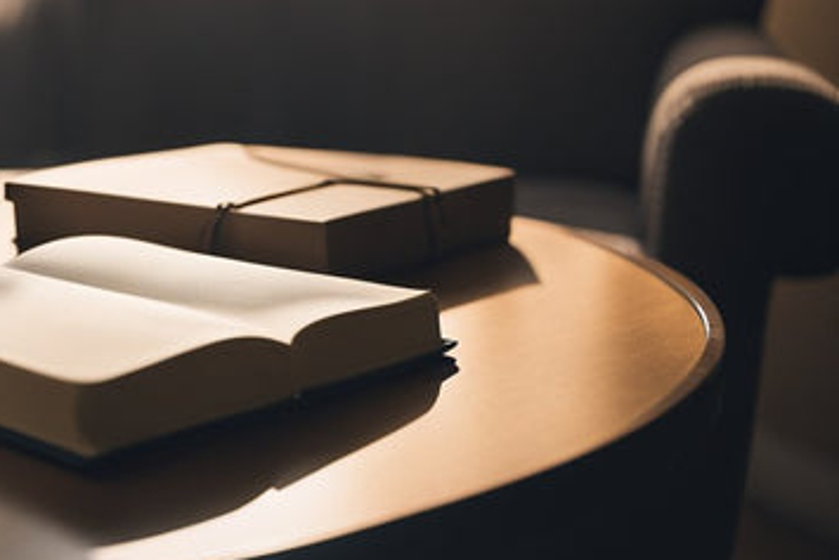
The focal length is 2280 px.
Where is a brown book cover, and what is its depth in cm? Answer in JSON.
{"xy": [272, 206], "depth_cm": 121.9}
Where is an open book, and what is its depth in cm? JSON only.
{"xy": [107, 341], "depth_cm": 96.6}
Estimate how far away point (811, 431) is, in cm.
255.6
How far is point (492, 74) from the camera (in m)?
2.255
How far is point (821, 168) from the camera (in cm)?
165.2
